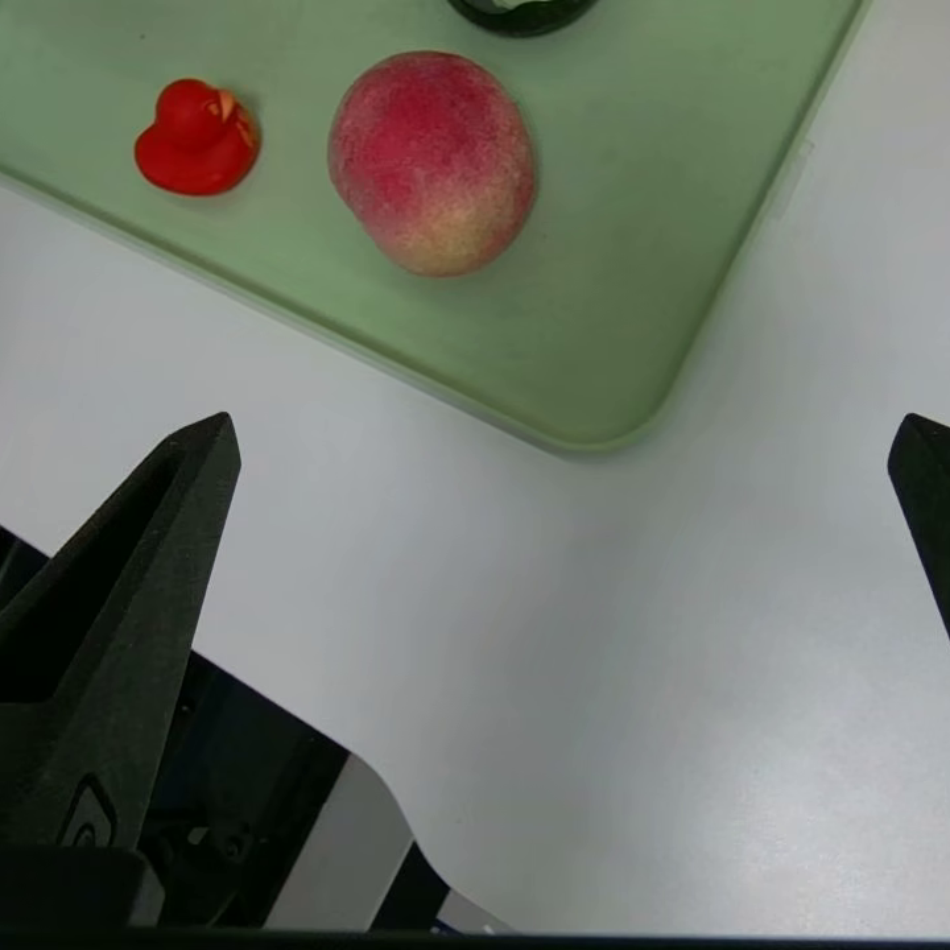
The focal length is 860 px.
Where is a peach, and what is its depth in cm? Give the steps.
Position in the image: (430, 147)
Endpoints: (368, 70), (502, 251)
Apparent span = sqrt((502 - 368)**2 + (251 - 70)**2) = 225 px
Physical span ~ 7.5 cm
Distance = focal length * physical span / apparent span = 860 * 7.5 / 225 = 28.7 cm
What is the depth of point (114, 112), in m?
0.39
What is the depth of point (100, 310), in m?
0.38
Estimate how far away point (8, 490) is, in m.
0.39
